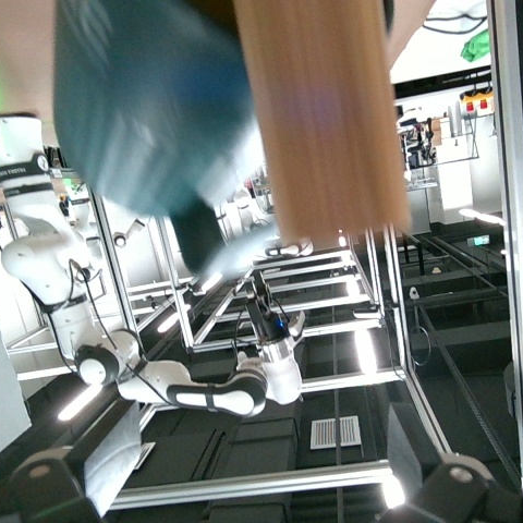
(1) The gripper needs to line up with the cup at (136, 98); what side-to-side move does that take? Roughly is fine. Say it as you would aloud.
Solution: three centimetres left
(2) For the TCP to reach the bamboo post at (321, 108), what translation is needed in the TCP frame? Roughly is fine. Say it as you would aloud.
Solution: two centimetres right, then nine centimetres up, then nine centimetres back
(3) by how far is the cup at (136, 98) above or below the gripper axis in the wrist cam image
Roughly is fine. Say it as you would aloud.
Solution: eleven centimetres up
